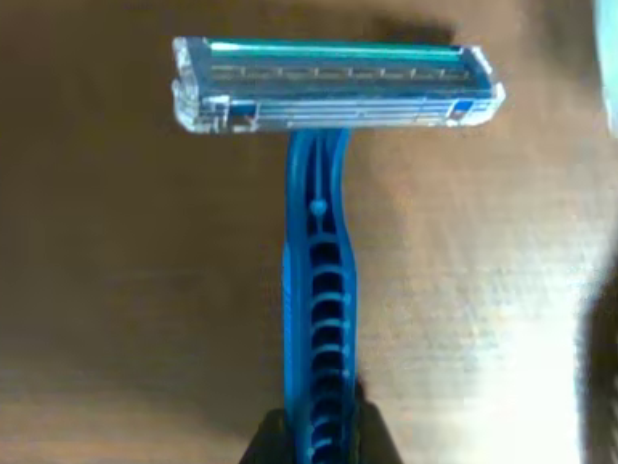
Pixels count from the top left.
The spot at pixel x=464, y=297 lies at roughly 9 cm from the camera.
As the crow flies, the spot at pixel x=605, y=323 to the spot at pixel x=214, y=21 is 8 cm.
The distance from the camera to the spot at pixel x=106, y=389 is 10 cm.
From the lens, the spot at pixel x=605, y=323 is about 9 cm away.
